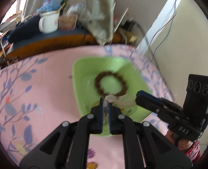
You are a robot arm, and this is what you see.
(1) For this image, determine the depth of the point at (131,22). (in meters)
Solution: 0.331 m
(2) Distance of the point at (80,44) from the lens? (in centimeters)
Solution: 29.2 cm
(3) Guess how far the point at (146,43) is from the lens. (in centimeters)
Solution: 42.0 cm
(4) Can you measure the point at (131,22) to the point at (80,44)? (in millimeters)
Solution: 303 mm
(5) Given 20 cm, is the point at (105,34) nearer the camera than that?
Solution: no
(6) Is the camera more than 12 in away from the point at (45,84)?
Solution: no
